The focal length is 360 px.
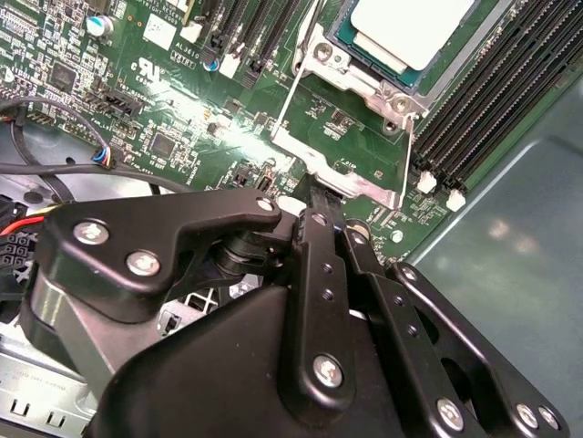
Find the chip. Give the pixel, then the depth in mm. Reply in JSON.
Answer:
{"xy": [409, 31], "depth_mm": 161}

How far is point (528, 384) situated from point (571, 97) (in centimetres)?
15.3

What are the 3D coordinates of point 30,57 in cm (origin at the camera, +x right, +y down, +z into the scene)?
(-13.0, -8.0, 17.9)

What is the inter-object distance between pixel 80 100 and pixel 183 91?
0.056m

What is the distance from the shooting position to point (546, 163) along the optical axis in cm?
17.1

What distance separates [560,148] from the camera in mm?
167

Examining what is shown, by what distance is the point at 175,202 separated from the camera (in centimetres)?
9.2

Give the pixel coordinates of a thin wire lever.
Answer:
(286, 104)

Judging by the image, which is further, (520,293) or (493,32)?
(520,293)

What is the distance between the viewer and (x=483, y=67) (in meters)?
0.173

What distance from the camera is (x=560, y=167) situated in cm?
16.3

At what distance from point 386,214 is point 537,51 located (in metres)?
0.108

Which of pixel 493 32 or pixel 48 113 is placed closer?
pixel 493 32

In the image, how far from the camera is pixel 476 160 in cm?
19.4

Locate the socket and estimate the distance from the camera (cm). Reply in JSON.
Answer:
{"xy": [369, 87], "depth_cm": 17.5}

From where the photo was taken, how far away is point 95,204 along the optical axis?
0.076 m

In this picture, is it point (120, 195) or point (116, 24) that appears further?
point (120, 195)

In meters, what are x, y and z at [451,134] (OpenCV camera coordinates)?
(0.084, -0.043, 0.187)

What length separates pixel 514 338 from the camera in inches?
9.77
